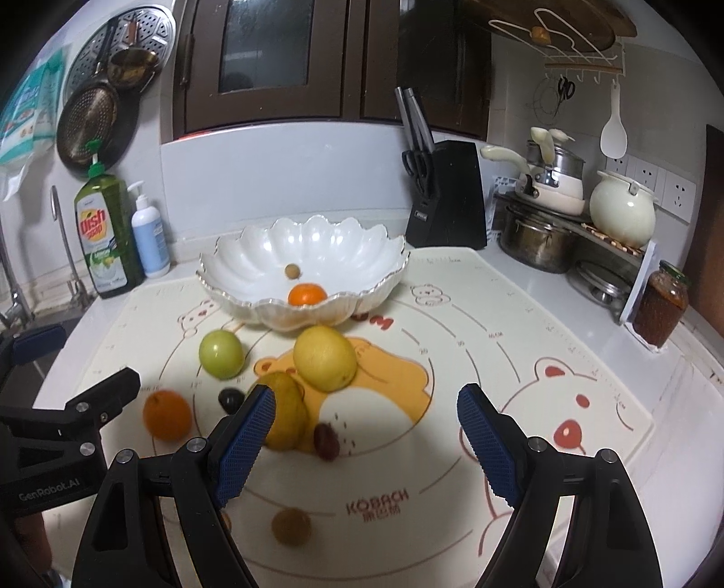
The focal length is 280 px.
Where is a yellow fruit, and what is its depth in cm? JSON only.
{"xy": [325, 360], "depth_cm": 22.2}
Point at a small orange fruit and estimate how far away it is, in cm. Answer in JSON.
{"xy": [167, 413], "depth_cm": 16.9}
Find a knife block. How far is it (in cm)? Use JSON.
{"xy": [446, 219], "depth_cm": 50.1}
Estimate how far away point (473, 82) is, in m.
0.505
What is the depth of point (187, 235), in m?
0.466
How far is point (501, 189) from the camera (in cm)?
56.1
